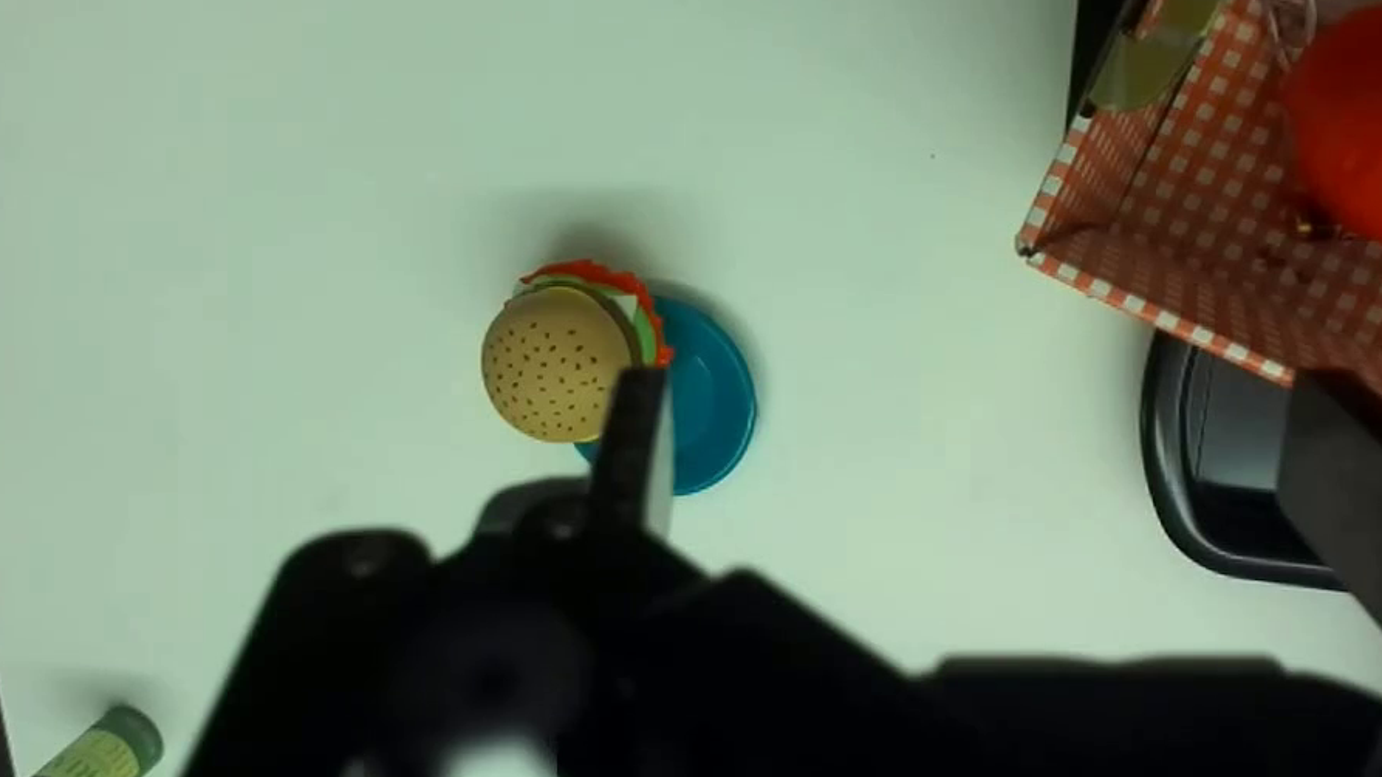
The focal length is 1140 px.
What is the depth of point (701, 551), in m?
0.56
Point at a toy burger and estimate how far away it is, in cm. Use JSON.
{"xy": [554, 362], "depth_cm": 47.2}
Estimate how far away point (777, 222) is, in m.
0.50
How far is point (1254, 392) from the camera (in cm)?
46.7
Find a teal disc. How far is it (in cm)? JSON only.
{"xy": [714, 407], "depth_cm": 52.8}
